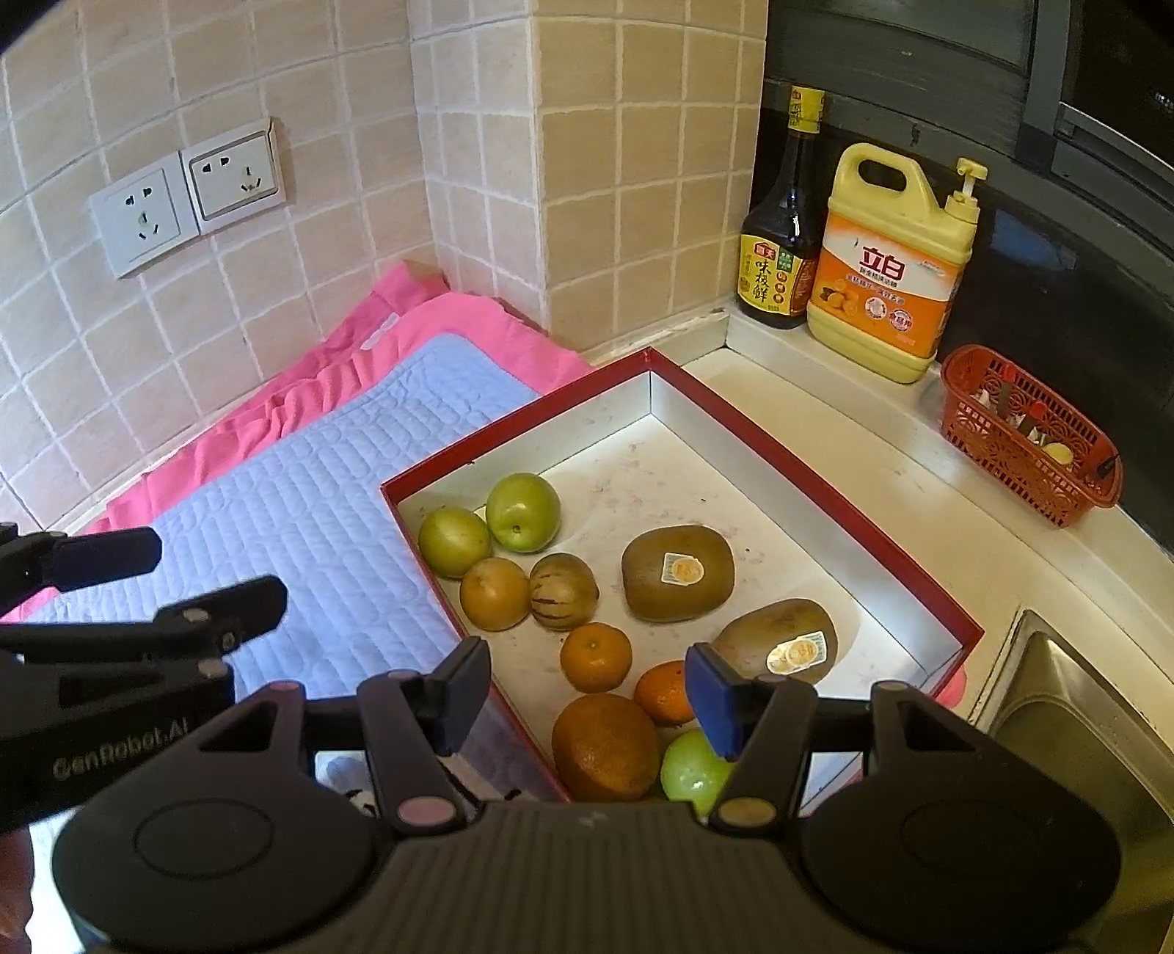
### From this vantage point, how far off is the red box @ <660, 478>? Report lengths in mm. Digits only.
402

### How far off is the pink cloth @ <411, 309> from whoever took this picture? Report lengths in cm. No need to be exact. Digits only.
49

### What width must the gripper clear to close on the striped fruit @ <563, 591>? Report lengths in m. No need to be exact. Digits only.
0.04

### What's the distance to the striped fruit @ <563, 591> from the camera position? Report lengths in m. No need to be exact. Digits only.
0.31

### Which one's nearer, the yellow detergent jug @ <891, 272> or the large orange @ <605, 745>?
large orange

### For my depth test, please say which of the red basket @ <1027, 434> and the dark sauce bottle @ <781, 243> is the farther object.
dark sauce bottle

